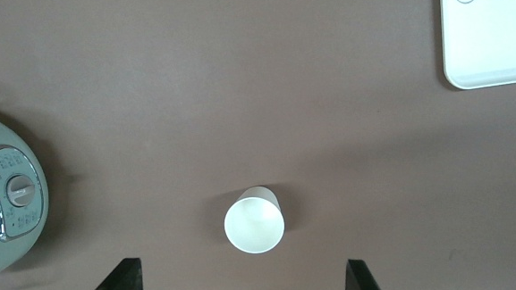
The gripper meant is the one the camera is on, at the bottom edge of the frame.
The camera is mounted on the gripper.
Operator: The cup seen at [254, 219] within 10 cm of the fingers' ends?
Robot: Nope
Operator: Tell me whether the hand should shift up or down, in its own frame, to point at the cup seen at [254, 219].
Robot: Down
